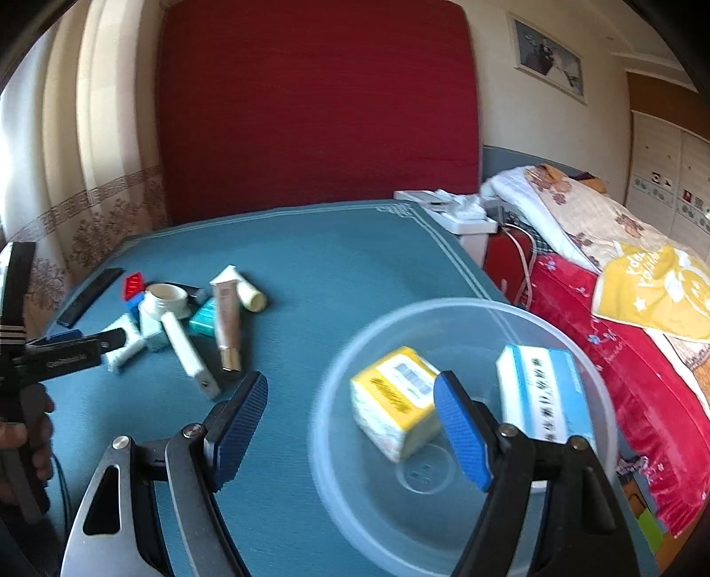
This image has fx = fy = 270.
Q: Pick the nearer of point (312, 186) and point (246, 234).
A: point (246, 234)
Q: Could you check if point (330, 314) is closer to the camera than 40 centimetres?
A: yes
Q: What's the distance to point (429, 356) from the camera position? A rough figure will do. Spell it out.
A: twenty-three centimetres
